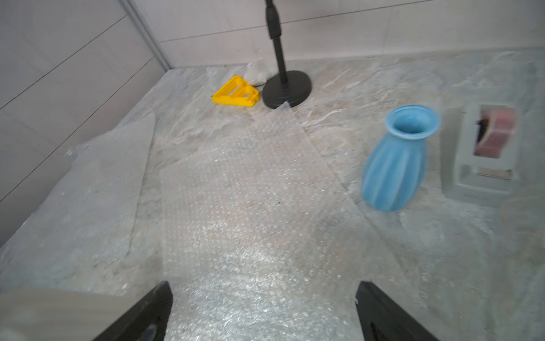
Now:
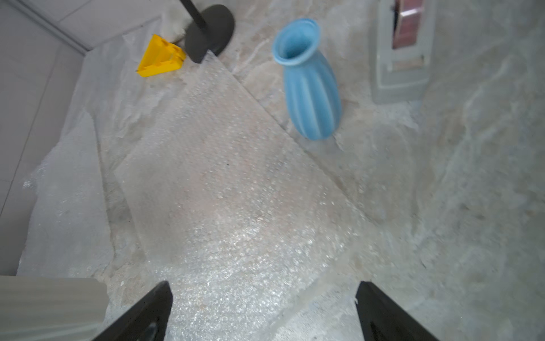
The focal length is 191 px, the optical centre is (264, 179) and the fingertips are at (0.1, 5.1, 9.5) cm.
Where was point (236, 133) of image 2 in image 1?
[294, 177]
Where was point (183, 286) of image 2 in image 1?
[194, 315]
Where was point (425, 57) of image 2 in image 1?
[513, 172]
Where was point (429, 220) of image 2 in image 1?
[507, 340]
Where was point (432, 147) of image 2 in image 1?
[510, 260]
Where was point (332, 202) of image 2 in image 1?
[391, 279]
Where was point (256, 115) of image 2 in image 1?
[318, 167]
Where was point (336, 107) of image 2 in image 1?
[416, 188]
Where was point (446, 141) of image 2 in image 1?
[526, 258]
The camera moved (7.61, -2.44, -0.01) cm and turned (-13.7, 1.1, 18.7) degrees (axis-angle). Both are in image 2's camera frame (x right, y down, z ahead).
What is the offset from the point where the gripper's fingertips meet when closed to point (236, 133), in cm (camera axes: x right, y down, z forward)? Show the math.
Match in image 1: (294, 177)
Lens distortion: small
With the camera's turn undone = (294, 177) rotated by (13.7, -1.1, -18.7) degrees = (281, 122)
Shift in x = 281 - 236 = 45 px
Pixels from centre = 281 - 264 = 17 px
Depth = (focal length * move right - pixels from centre * move ahead) / shift = (191 * 7.61 - 17 * (-0.01)) / 45 = (1453.51 - (-0.17)) / 45 = 1453.68 / 45 = 32.3 cm
Right of the camera ≈ -4.7 cm
Down from the camera ≈ -7.1 cm
From the fingertips = (right, down, depth) - fingertips = (-4.7, -7.1, 32.3) - (0.1, 5.1, 9.5) = (-4.8, -12.2, 22.8) cm
If I closed now, would that point be between the fingertips? no
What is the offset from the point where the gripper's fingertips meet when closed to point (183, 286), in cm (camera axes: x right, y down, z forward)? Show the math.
Match in image 1: (194, 315)
Lens distortion: small
With the camera's turn undone = (194, 315) rotated by (13.7, -1.1, -18.7) degrees = (234, 269)
Shift in x = 234 - 183 = 51 px
Pixels from centre = 234 - 264 = -30 px
Depth = (focal length * move right - pixels from centre * move ahead) / shift = (191 * 7.61 - (-30) * (-0.01)) / 51 = (1453.51 - 0.3) / 51 = 1453.21 / 51 = 28.5 cm
Right of the camera ≈ -12.1 cm
Down from the camera ≈ 15.0 cm
From the fingertips = (right, down, depth) - fingertips = (-12.1, 15.0, 28.5) - (0.1, 5.1, 9.5) = (-12.2, 9.9, 19.0) cm
If I closed now, would that point be between the fingertips? no
